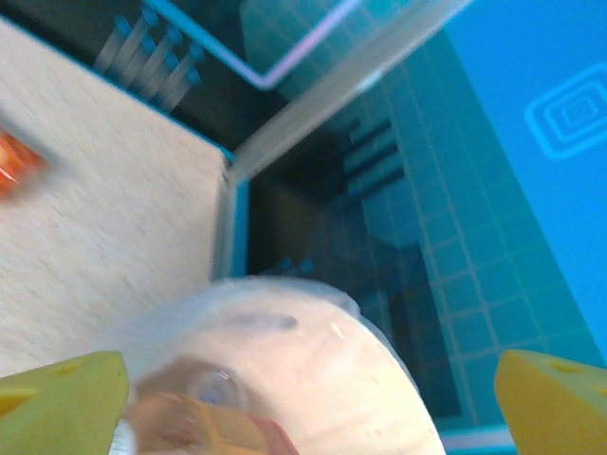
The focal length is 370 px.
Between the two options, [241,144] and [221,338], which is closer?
[221,338]

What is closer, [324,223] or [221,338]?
[221,338]

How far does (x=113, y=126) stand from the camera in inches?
21.04

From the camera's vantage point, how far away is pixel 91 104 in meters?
0.52

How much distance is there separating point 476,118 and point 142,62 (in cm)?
47.8

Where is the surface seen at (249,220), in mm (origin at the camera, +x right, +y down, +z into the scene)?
(-99, -20, 670)

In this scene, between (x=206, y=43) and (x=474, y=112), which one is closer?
(x=474, y=112)

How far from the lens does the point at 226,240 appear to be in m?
0.61

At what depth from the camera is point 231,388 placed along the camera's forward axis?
0.943 feet

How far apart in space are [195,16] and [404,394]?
20.83 inches

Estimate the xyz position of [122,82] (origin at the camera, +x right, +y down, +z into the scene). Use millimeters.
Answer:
(-288, -235, 582)

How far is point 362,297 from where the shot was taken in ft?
1.41

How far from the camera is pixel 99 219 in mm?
460

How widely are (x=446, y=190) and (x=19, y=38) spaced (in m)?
0.57

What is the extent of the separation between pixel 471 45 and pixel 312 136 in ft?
0.88

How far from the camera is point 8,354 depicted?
1.120 feet

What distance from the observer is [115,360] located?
0.289ft

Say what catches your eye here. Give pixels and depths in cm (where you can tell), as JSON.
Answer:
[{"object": "bin", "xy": [321, 350], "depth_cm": 27.1}, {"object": "blurred bottle", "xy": [204, 416]}]
